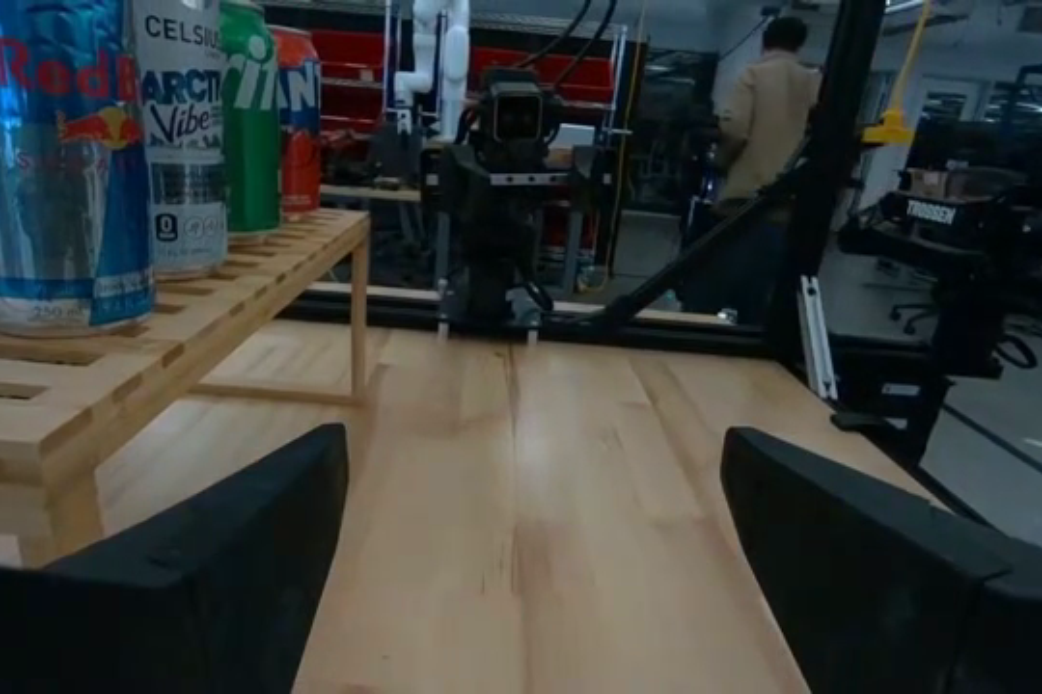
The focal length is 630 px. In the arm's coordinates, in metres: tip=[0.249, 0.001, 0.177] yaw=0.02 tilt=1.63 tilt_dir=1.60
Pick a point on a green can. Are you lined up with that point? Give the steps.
Green can: pixel (251, 74)
Spot straight below the gripper: below the picture
Error right in the picture ~ -0.147 m
Error up in the picture ~ 0.250 m
Picture right, in the arm's axes = (cos(yaw), sin(yaw)) = (cos(0.02), sin(0.02)) = (1.000, 0.020)
Picture up, in the arm's axes = (-sin(yaw), cos(yaw)) = (-0.020, 1.000)
Move = error right * picture right + error up * picture up = -0.147 * (1.000, 0.020) + 0.250 * (-0.020, 1.000) = (-0.152, 0.247) m
New position = tip + move = (0.249, 0.001) + (-0.152, 0.247) = (0.097, 0.248) m
Distance to move = sqrt((-0.152)**2 + 0.247**2) = 0.290 m
Lined up (within 0.02 m)? 0.290 >= 0.02, so no
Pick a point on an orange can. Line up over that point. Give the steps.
Orange can: pixel (294, 47)
Spot straight below the gripper: below the picture
Error right in the picture ~ -0.152 m
Error up in the picture ~ 0.336 m
Picture right, in the arm's axes = (cos(yaw), sin(yaw)) = (cos(0.02), sin(0.02)) = (1.000, 0.020)
Picture up, in the arm's axes = (-sin(yaw), cos(yaw)) = (-0.020, 1.000)
Move = error right * picture right + error up * picture up = -0.152 * (1.000, 0.020) + 0.336 * (-0.020, 1.000) = (-0.159, 0.333) m
New position = tip + move = (0.249, 0.001) + (-0.159, 0.333) = (0.090, 0.334) m
Distance to move = sqrt((-0.159)**2 + 0.333**2) = 0.369 m
Lined up before moving (within 0.02 m)? 0.369 >= 0.02, so no
